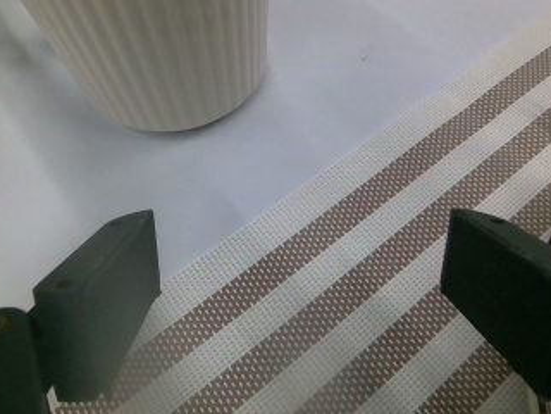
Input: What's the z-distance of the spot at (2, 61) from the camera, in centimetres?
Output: About 17.6 centimetres.
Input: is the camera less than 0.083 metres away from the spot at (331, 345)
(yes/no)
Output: No.
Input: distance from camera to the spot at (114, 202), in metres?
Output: About 0.146 metres.
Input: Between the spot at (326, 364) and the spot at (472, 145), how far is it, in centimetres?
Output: About 10.9 centimetres.
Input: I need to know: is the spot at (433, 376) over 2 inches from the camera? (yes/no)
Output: Yes.
